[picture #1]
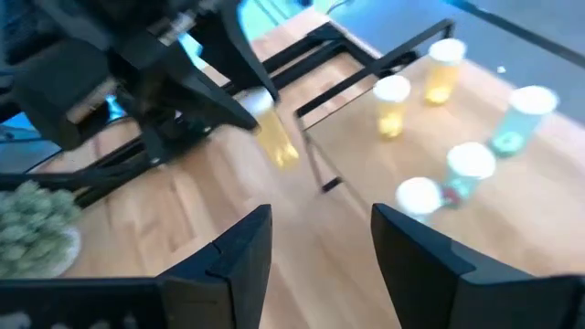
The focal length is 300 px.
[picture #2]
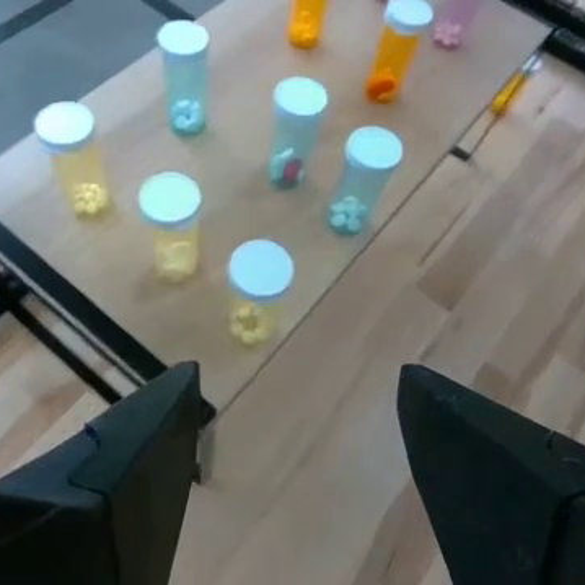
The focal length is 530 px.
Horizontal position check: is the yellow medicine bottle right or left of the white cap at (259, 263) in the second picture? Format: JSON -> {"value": "left"}
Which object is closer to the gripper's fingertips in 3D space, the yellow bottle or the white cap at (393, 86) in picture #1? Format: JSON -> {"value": "white cap"}
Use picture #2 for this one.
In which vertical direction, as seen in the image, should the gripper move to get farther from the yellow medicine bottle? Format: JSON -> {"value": "down"}
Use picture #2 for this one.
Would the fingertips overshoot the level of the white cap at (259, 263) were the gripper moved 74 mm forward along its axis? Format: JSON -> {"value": false}
